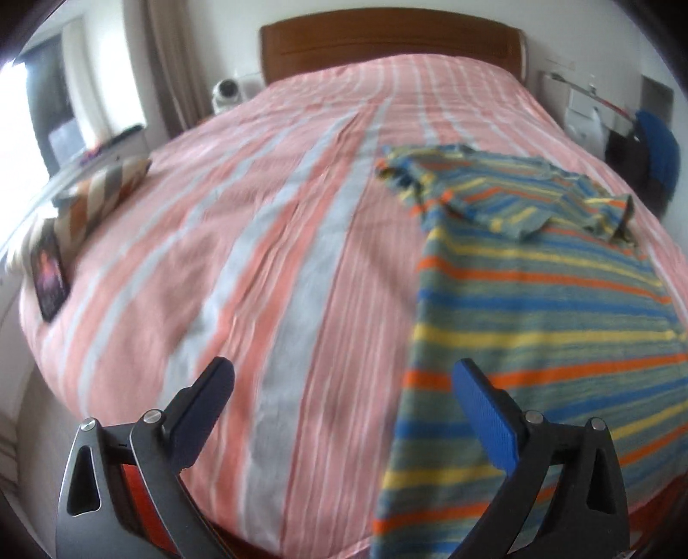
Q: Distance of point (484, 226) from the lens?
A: 215 millimeters
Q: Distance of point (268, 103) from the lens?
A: 899 millimeters
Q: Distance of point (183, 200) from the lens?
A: 319 millimeters
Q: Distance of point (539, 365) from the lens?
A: 122 millimeters
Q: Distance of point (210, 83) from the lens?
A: 1678 millimeters
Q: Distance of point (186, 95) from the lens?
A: 1526 millimeters
